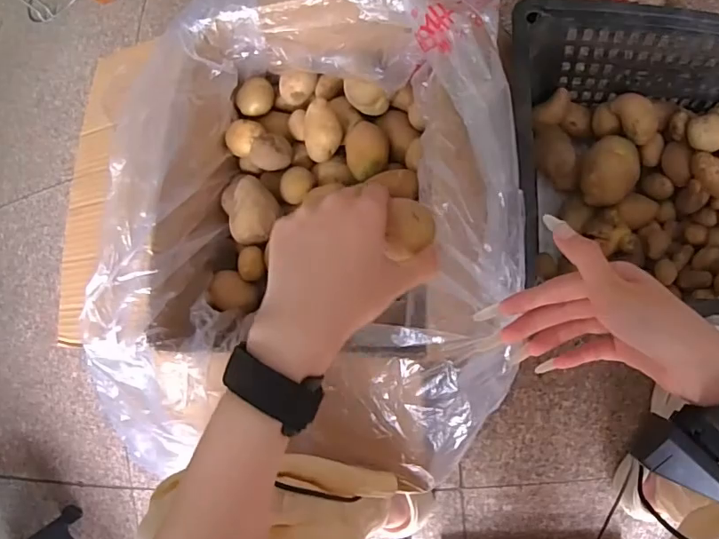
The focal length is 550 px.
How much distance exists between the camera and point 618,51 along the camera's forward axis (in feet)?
1.850

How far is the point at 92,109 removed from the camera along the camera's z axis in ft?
2.041

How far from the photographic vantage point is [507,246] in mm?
468

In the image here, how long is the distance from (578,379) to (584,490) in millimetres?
164

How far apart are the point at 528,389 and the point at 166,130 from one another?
0.582 m

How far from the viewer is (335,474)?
0.471 m

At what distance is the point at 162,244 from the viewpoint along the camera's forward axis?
55.9cm

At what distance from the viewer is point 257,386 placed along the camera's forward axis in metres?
0.286

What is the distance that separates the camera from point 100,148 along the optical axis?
1.975ft

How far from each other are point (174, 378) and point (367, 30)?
16.18 inches

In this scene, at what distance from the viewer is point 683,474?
25.0 centimetres

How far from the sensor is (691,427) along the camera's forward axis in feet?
0.821

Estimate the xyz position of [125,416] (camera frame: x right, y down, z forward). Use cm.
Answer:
(-25.8, 14.6, 53.9)

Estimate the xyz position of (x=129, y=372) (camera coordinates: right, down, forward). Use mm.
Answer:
(-264, 106, 576)

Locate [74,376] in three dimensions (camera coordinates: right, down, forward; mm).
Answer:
(-553, 178, 932)
